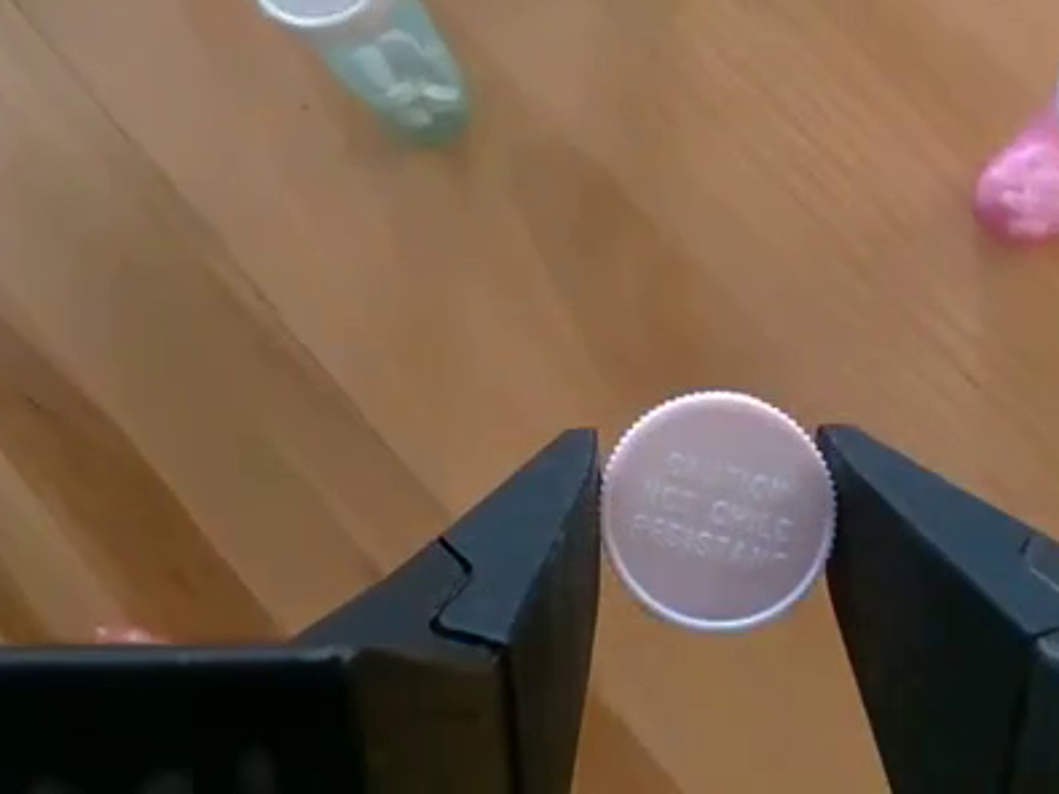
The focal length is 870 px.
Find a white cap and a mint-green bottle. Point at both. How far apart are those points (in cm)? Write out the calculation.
White cap: at (719, 511), depth ~ 9.5 cm
Mint-green bottle: at (360, 12), depth ~ 15.0 cm
Difference in the image plane ~ 9.3 cm
Depth difference = 15.0 - 9.5 = 5.5 cm
Distance = sqrt(difference in the image plane**2 + depth difference**2) = sqrt(9.3**2 + 5.5**2) = 10.8 cm
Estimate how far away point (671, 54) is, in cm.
20.8
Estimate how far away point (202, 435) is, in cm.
35.1
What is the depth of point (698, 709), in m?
0.182
